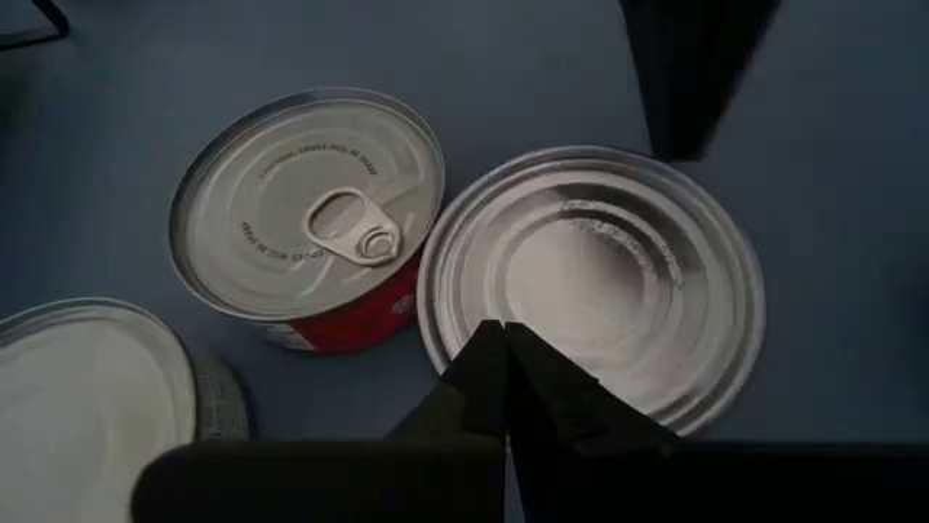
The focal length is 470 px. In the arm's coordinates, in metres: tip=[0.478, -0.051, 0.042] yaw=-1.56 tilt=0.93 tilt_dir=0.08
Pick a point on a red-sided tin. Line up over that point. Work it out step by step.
Red-sided tin: at (314, 217)
Spot straight below the gripper: (513, 387)
Error right in the image ≈ -0.054 m
Error up in the image ≈ 0.040 m
Image right, in the arm's axes = (cos(yaw), sin(yaw)) = (cos(-1.56), sin(-1.56)) = (0.011, -1.000)
Image up, in the arm's axes = (-sin(yaw), cos(yaw)) = (1.000, 0.011)
Move = error right × image right + error up × image up = -0.054 × (0.011, -1.000) + 0.040 × (1.000, 0.011) = (0.039, 0.054) m
Goal = tip + move = (0.478, -0.051) + (0.039, 0.054) = (0.517, 0.003) m
Length of the move = √(0.039² + 0.054²) = 0.067 m
Lined up to begin with (within 0.02 m)? 0.067 ≥ 0.02, so no
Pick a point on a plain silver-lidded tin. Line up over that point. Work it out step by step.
Plain silver-lidded tin: at (588, 284)
Spot straight below the gripper: (513, 387)
Error right in the image ≈ 0.017 m
Error up in the image ≈ 0.010 m
Image right, in the arm's axes = (cos(yaw), sin(yaw)) = (cos(-1.56), sin(-1.56)) = (0.011, -1.000)
Image up, in the arm's axes = (-sin(yaw), cos(yaw)) = (1.000, 0.011)
Move = error right × image right + error up × image up = 0.017 × (0.011, -1.000) + 0.010 × (1.000, 0.011) = (0.010, -0.017) m
Goal = tip + move = (0.478, -0.051) + (0.010, -0.017) = (0.488, -0.068) m
Length of the move = √(0.010² + (-0.017)²) = 0.01972 m
Lined up to begin with (within 0.02 m)? 0.01972 < 0.02, so yes
